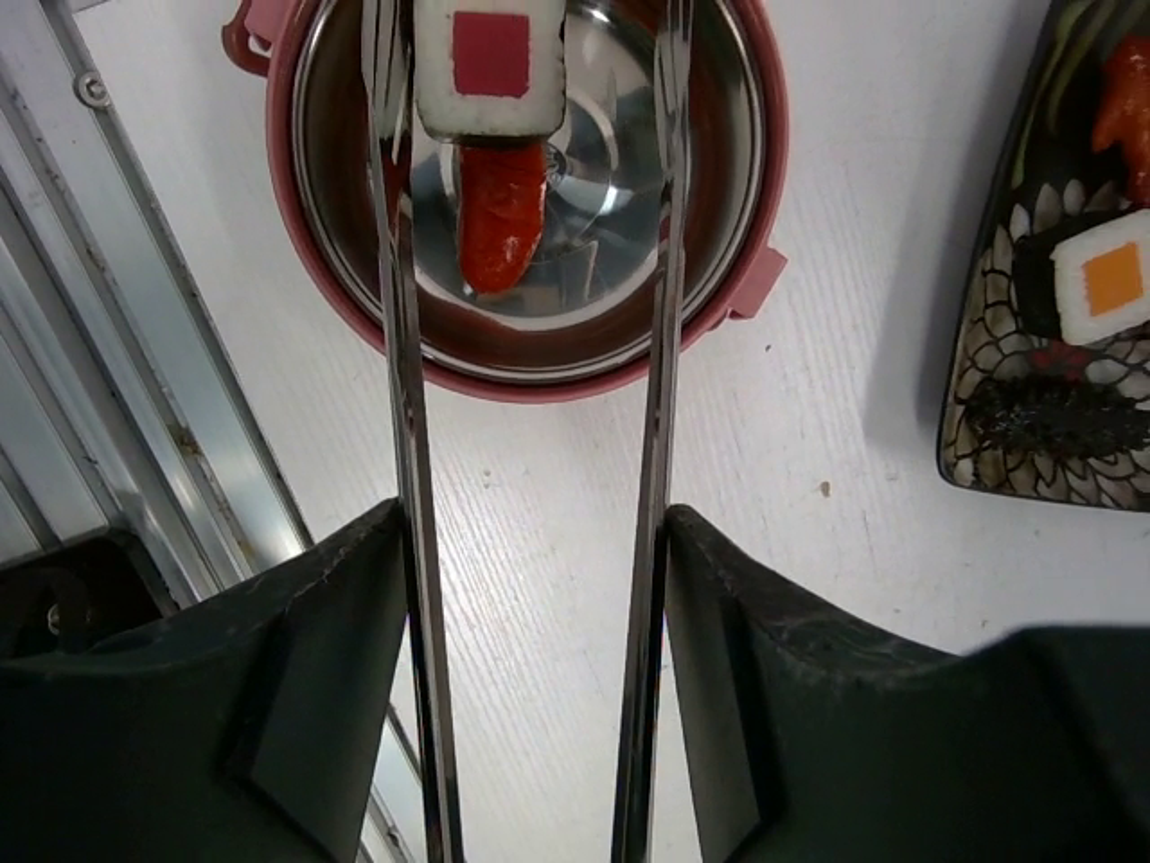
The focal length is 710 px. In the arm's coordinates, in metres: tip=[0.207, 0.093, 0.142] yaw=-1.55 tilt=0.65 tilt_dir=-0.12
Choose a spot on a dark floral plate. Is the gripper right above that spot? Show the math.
Dark floral plate: at (1052, 180)
Spot straight below the gripper: (513, 400)
Error right in the picture ~ 0.198 m
Error up in the picture ~ 0.084 m
Picture right, in the arm's axes = (cos(yaw), sin(yaw)) = (cos(-1.55), sin(-1.55)) = (0.021, -1.000)
Picture up, in the arm's axes = (-sin(yaw), cos(yaw)) = (1.000, 0.021)
Move = error right * picture right + error up * picture up = 0.198 * (0.021, -1.000) + 0.084 * (1.000, 0.021) = (0.088, -0.196) m
Target = tip + move = (0.207, 0.093) + (0.088, -0.196) = (0.295, -0.103) m
Distance to move = sqrt(0.088**2 + (-0.196)**2) = 0.215 m
Lined up (within 0.02 m)? 0.215 >= 0.02, so no
